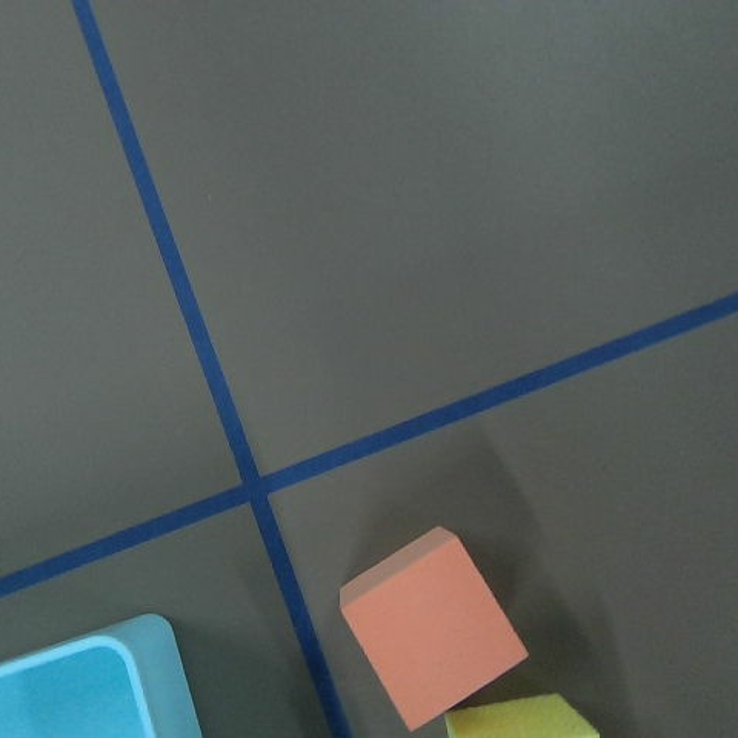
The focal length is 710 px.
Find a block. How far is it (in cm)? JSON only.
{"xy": [431, 629], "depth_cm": 32.5}
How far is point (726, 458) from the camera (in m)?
0.39
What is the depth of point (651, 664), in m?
0.37
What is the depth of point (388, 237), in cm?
41.1
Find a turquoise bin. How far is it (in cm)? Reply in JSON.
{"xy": [114, 683], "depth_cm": 38.5}
